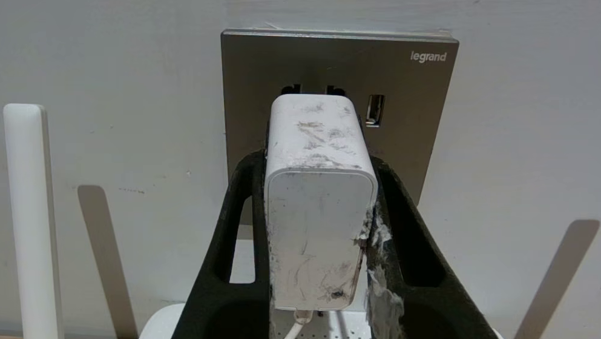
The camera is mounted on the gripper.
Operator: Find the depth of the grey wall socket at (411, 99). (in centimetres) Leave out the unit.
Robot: 16.5
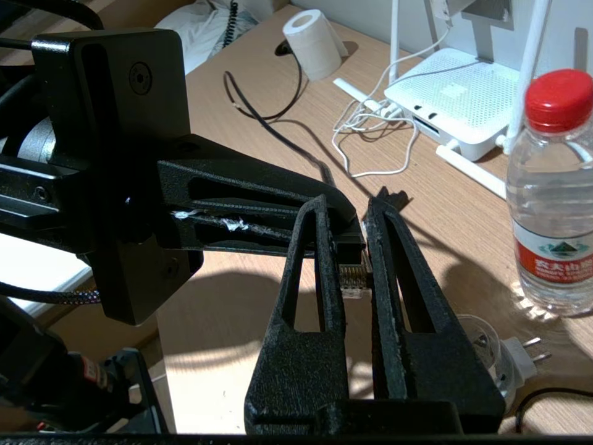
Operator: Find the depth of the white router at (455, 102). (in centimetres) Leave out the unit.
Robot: 49.0
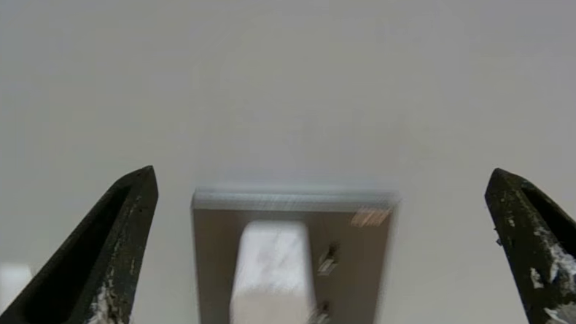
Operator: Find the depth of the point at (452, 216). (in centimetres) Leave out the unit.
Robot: 21.8
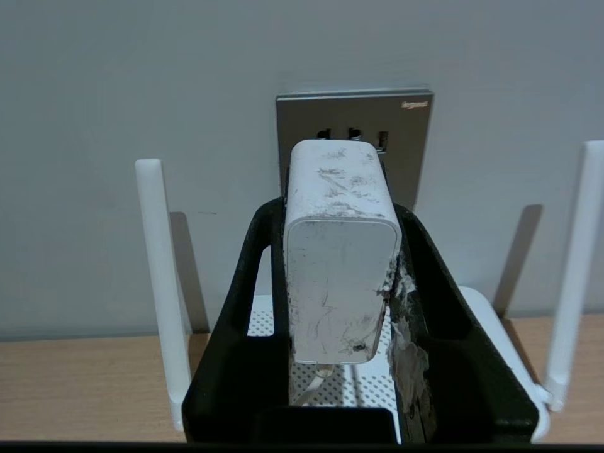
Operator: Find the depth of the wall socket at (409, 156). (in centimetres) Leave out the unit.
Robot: 25.7
